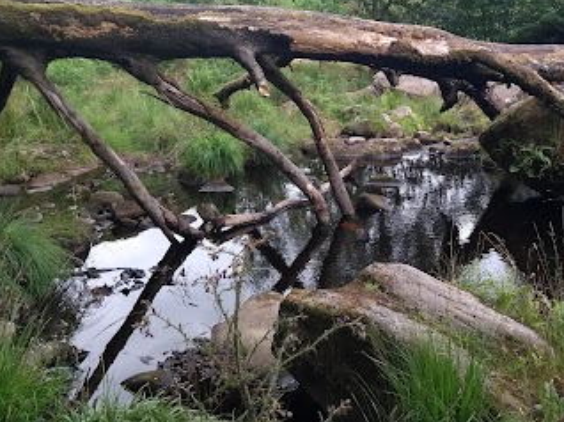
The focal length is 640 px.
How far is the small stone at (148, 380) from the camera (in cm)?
374.2
